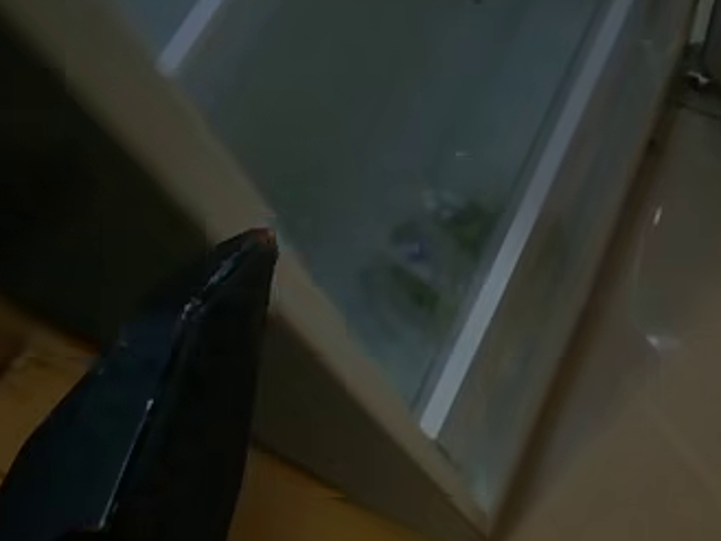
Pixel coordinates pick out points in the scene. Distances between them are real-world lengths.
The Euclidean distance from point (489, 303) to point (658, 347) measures 35.1 centimetres.
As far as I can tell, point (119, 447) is 7.4 centimetres from the camera.
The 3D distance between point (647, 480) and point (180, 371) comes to 75.0 centimetres.
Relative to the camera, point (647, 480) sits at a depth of 76.0 centimetres.
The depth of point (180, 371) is 8.2 centimetres.
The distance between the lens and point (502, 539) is 77.3 centimetres.
